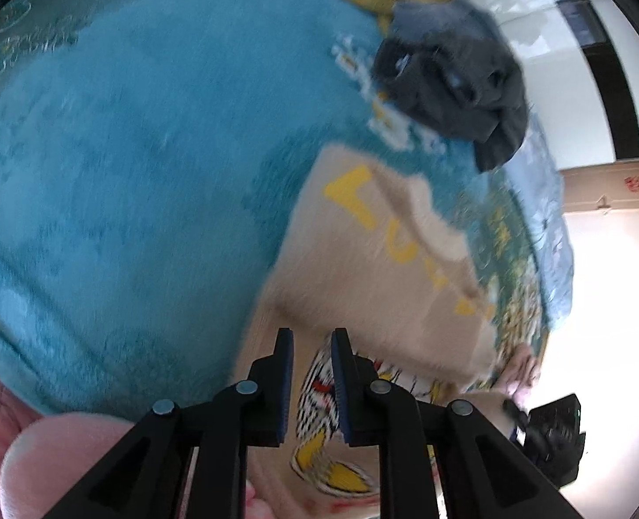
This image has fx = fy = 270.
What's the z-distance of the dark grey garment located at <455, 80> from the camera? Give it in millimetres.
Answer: about 267mm
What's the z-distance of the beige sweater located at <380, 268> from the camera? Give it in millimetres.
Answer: about 220mm
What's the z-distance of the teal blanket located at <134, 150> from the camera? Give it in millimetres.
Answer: about 155mm
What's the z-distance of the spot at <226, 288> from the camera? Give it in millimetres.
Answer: about 192mm
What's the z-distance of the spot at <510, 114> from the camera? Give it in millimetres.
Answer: about 316mm
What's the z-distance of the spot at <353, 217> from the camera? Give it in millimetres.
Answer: about 206mm
